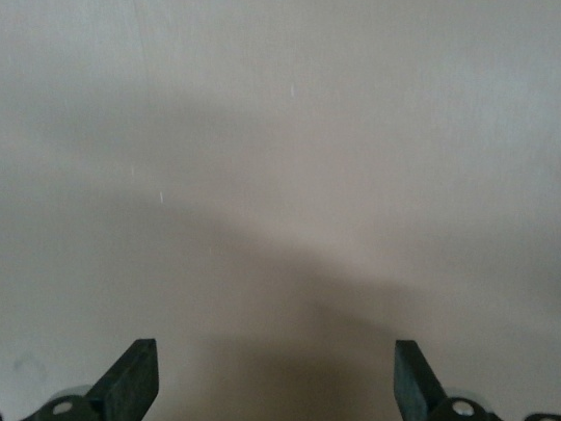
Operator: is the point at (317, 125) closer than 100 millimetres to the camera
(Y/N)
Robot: N.
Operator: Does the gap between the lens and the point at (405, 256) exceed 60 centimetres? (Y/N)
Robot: N.
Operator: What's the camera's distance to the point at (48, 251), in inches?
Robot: 11 inches.
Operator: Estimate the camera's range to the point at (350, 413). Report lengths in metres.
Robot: 0.29 metres.
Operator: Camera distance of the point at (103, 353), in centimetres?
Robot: 30 centimetres.
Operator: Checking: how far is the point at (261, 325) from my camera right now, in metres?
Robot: 0.28 metres.
